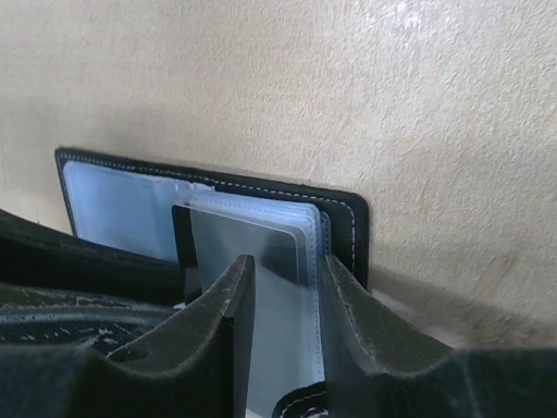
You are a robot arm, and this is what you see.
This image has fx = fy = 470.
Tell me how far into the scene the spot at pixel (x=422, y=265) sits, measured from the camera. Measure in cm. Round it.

14 centimeters.

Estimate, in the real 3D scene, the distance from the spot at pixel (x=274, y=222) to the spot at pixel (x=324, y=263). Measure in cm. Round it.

3 centimeters.

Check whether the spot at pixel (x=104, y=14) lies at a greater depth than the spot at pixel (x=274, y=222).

Yes.

